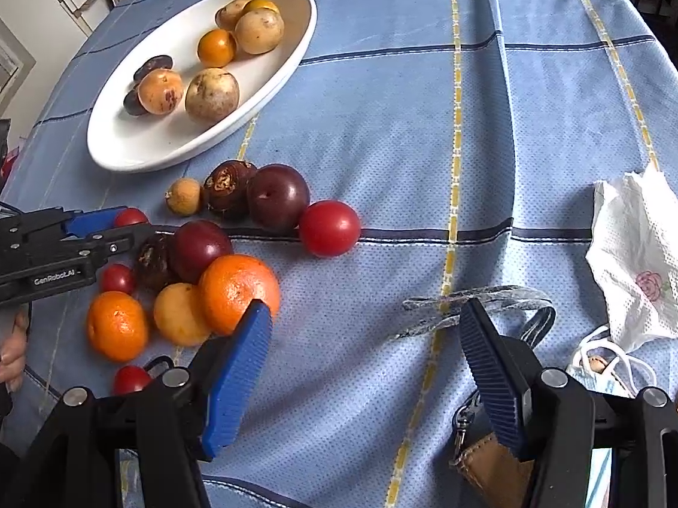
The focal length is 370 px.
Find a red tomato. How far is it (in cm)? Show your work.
Location: (330, 226)
Edges: (299, 230), (360, 225)
Size in the image = sqrt((360 - 299)^2 + (230 - 225)^2) = 61 px
Real size: about 3.3 cm
Depth = focal length * real size / size in the image = 370 * 3.3 / 61 = 20.0 cm
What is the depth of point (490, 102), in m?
0.23
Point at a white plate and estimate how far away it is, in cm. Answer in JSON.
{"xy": [120, 142], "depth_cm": 29.4}
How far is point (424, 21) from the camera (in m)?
0.29
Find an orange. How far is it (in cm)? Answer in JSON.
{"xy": [233, 280], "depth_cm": 17.6}
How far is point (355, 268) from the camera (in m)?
0.20
